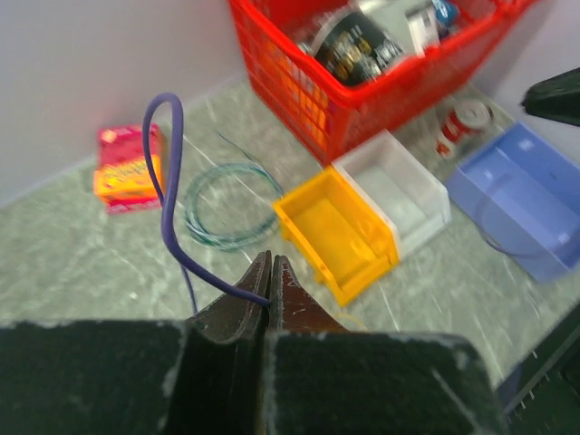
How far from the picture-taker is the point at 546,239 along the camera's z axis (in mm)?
604

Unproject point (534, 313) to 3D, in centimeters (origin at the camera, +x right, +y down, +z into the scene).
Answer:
(38.9, 14.8, 55.6)

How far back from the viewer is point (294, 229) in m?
0.522

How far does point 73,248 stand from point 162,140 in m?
0.243

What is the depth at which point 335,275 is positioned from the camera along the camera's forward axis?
57.2cm

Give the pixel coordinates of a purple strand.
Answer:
(168,181)

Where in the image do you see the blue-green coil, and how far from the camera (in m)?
(231, 204), 0.622 m

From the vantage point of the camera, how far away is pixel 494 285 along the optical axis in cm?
57.3

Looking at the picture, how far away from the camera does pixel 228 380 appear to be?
0.053 meters

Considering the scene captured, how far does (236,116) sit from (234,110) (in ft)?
0.055

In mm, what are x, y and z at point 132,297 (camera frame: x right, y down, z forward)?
(-244, 122, 551)

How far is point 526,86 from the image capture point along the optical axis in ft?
2.304

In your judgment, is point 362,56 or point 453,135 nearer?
point 362,56

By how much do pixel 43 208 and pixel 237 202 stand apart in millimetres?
336

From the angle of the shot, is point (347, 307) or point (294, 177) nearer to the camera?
point (347, 307)

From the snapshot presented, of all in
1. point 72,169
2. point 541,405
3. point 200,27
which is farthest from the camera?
point 72,169

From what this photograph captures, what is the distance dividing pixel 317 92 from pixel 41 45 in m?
0.368

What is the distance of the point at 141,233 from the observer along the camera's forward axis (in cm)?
59.6

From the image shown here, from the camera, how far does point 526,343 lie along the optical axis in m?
0.537
